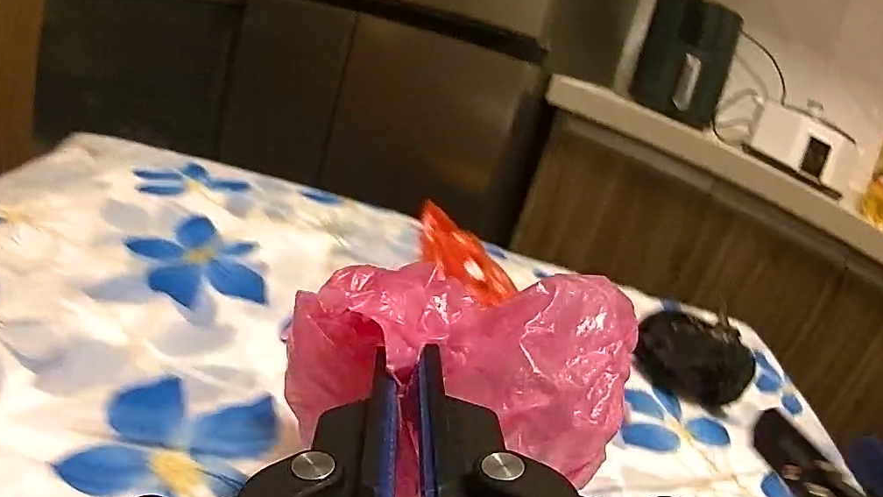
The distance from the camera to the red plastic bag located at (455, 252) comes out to 30.8 cm.
